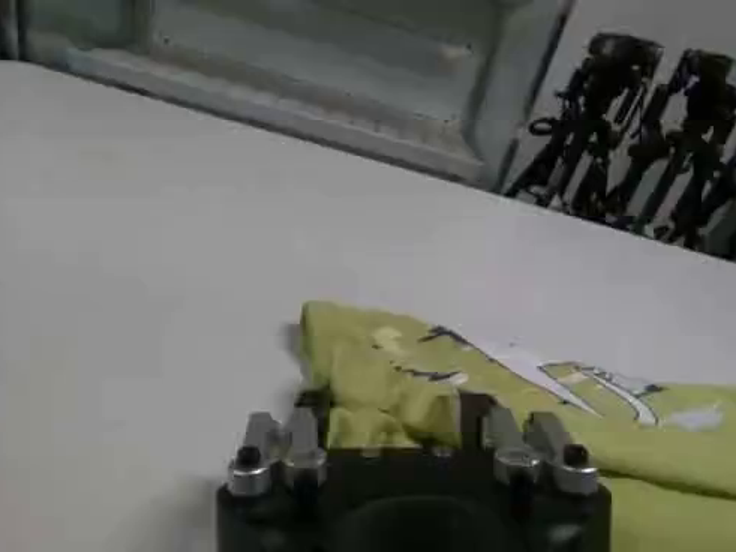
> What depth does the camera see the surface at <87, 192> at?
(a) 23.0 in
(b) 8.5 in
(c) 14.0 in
(c)
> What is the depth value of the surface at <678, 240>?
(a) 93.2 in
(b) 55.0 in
(b)
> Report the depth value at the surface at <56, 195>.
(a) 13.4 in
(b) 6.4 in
(a)
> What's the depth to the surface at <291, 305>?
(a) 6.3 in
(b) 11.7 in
(b)
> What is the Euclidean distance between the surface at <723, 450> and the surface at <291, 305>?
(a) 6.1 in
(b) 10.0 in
(b)
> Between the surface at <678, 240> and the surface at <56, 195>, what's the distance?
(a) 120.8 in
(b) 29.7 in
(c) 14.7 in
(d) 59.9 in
(d)
